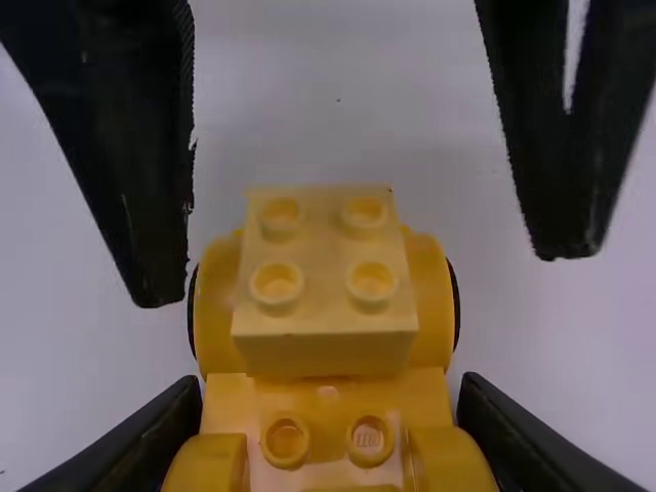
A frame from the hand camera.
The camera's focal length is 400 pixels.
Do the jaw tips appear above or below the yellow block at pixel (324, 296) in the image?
below

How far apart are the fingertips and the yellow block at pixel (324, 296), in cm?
roughly 3.6 cm

